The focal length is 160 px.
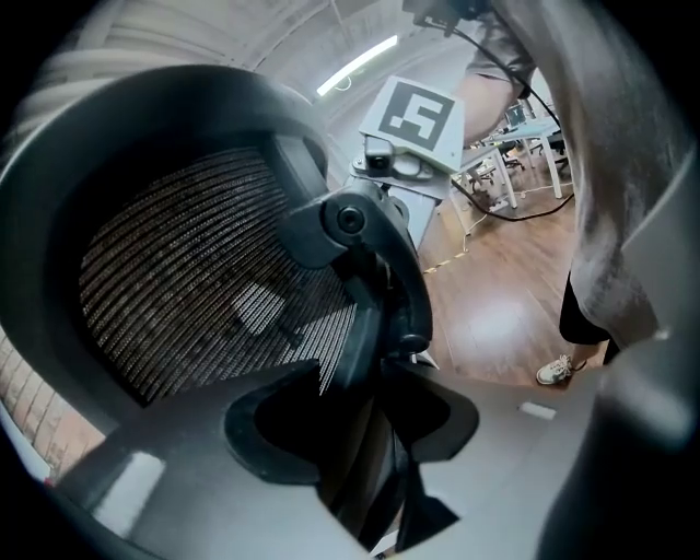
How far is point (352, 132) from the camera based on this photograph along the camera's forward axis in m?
2.33

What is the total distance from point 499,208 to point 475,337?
1714mm

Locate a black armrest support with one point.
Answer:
(410, 287)

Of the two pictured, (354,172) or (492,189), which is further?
(492,189)

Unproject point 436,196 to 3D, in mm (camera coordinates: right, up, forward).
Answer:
(86, 83, 145)

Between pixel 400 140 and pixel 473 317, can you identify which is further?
pixel 473 317

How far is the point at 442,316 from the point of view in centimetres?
117.1

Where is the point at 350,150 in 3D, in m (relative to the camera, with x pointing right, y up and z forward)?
(-0.021, 2.261, 2.483)

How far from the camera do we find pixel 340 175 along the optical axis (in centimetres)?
285.8

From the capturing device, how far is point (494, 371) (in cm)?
65.9

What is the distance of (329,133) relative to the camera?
7.740ft

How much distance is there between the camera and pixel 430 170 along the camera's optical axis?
0.13m

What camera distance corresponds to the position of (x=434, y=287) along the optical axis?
1.46m

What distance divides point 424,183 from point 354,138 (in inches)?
128.13

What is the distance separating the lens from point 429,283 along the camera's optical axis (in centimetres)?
154.1

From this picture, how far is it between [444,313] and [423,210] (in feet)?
4.13

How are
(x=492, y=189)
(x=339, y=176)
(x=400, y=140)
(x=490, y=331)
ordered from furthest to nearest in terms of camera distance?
1. (x=339, y=176)
2. (x=492, y=189)
3. (x=490, y=331)
4. (x=400, y=140)

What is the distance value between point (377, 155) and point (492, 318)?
1224 mm
